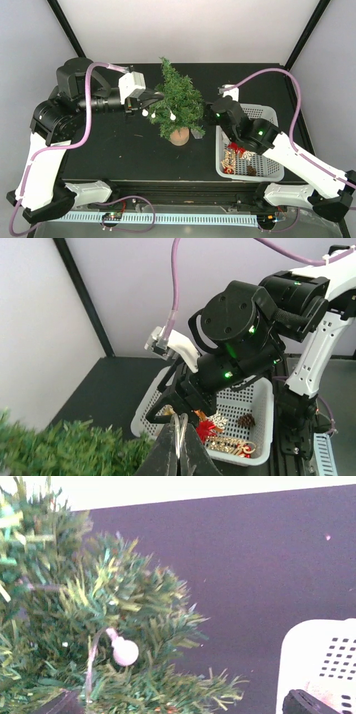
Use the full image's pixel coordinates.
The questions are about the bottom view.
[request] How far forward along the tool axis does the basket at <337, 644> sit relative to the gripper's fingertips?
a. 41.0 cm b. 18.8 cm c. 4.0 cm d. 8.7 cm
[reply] b
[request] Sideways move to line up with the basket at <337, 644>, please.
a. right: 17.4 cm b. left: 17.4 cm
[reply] a
